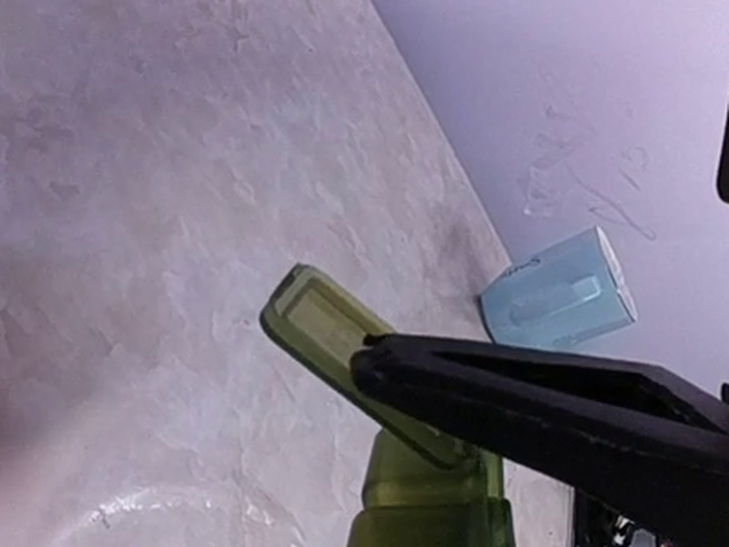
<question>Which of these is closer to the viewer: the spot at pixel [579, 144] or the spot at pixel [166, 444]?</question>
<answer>spot at pixel [166, 444]</answer>
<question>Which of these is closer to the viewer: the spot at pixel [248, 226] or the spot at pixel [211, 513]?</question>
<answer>spot at pixel [211, 513]</answer>
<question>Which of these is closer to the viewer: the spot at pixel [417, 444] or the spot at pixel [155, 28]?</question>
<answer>spot at pixel [417, 444]</answer>
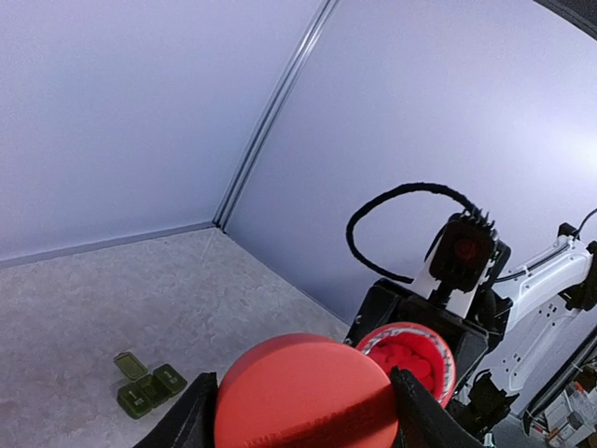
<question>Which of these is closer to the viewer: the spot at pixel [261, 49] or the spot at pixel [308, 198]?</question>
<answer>spot at pixel [261, 49]</answer>
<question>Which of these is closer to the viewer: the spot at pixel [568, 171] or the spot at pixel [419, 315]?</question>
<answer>spot at pixel [419, 315]</answer>
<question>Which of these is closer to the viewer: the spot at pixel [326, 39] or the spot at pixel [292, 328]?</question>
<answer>spot at pixel [292, 328]</answer>
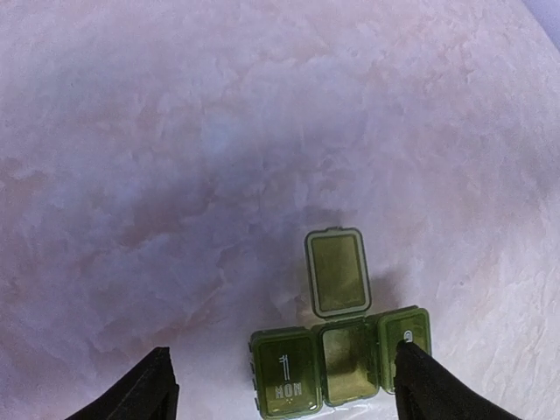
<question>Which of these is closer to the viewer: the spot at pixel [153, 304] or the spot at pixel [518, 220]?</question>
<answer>spot at pixel [153, 304]</answer>
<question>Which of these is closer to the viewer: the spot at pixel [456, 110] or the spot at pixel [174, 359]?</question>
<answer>spot at pixel [174, 359]</answer>
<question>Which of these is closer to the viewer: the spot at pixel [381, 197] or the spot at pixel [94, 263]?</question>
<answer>spot at pixel [94, 263]</answer>
